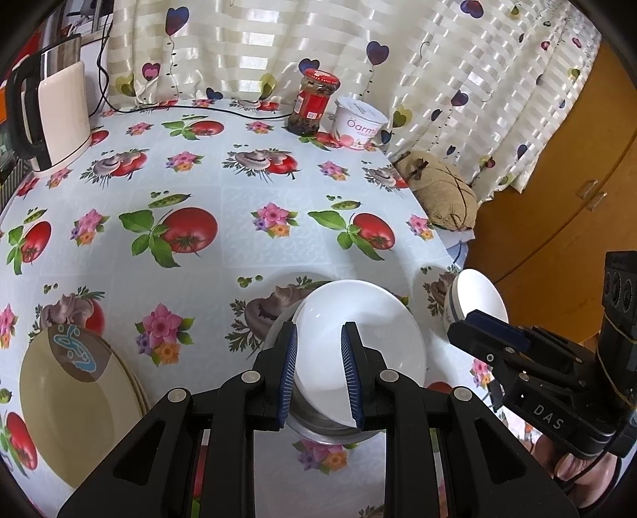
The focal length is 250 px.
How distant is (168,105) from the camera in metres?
0.380

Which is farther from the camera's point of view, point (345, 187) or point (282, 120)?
point (282, 120)

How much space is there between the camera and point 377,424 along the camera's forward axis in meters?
0.065

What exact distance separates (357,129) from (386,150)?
252 millimetres

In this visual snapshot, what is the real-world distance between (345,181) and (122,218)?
33.6 centimetres

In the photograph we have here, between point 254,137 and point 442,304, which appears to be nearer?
point 442,304

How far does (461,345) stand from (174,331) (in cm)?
22.9

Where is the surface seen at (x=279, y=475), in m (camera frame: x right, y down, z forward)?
(-0.031, 0.173, 0.148)

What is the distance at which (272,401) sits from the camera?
0.233 feet

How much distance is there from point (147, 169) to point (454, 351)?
1.610 ft

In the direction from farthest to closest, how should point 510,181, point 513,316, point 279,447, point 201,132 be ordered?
1. point 513,316
2. point 510,181
3. point 201,132
4. point 279,447

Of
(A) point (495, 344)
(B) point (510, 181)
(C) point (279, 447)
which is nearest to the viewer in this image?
(A) point (495, 344)

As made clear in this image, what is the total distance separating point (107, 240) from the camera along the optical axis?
0.655ft

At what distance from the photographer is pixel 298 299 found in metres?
0.245

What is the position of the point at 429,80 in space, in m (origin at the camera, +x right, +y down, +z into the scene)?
(0.295, -0.488, 0.450)

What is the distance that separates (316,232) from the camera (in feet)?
0.993

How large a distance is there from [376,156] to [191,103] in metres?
0.433

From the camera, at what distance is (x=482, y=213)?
85.0 cm

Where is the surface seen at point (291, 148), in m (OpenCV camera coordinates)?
(-0.045, -0.212, 0.398)

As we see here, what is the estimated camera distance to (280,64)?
15.11 inches

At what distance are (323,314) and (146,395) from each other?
0.543 feet

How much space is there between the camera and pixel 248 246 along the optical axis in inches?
10.19

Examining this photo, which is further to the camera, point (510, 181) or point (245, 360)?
point (510, 181)
